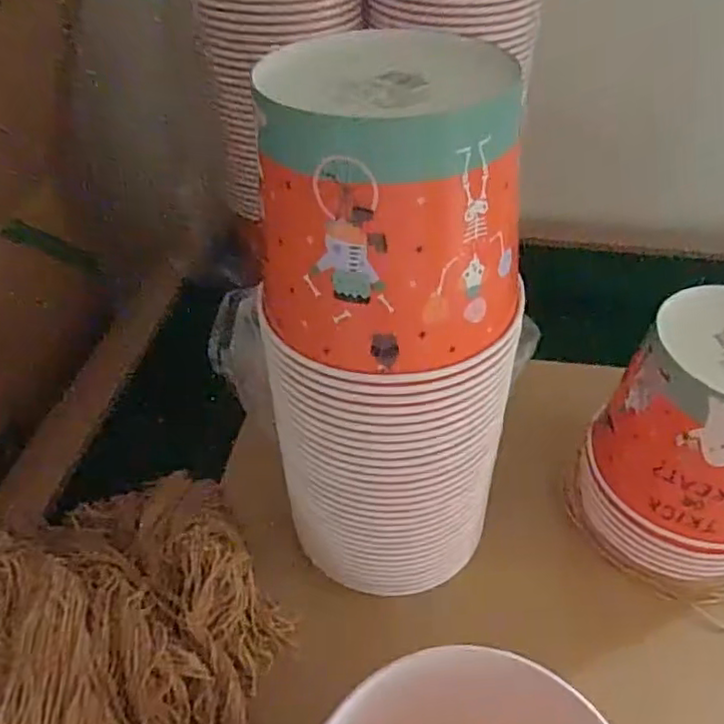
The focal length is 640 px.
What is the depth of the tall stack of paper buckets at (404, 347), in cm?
41.0
